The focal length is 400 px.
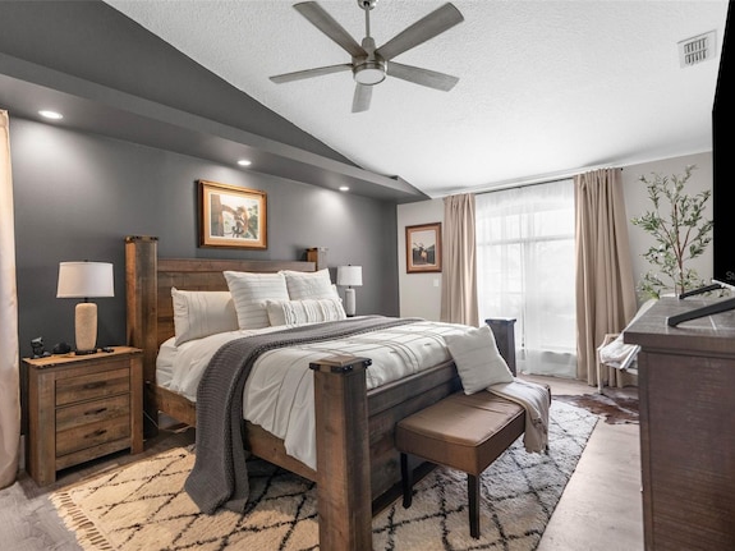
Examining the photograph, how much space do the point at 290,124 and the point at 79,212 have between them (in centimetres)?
209

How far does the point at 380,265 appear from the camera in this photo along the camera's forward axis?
5920 millimetres

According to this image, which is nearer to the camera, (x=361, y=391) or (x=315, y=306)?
(x=361, y=391)

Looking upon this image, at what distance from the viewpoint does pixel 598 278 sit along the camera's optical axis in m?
4.29

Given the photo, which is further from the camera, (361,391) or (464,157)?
(464,157)

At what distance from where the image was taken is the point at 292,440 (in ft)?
6.36

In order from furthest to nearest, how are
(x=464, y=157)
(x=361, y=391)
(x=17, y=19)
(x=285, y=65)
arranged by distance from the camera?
1. (x=464, y=157)
2. (x=285, y=65)
3. (x=17, y=19)
4. (x=361, y=391)

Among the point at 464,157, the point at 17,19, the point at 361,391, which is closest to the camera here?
the point at 361,391

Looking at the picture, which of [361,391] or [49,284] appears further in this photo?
[49,284]

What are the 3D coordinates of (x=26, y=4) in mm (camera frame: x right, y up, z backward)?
(-2141, 1700, -2491)

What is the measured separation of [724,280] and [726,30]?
782mm

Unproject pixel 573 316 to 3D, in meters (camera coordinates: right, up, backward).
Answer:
(2.35, -0.47, -4.62)

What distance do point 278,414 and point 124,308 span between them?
1953 millimetres

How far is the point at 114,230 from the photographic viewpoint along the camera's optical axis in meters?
3.19

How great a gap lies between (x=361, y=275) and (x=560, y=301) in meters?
2.40

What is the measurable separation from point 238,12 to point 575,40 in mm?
2284

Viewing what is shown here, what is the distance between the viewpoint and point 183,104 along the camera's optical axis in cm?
327

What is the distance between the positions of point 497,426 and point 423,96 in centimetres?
273

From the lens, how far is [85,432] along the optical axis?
2562 millimetres

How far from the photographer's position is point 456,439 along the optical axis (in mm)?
1846

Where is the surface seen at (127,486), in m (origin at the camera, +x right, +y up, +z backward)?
(-1.41, -1.24, -2.34)

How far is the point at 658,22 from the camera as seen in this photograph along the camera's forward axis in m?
2.46

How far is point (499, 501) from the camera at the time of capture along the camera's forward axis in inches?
83.9
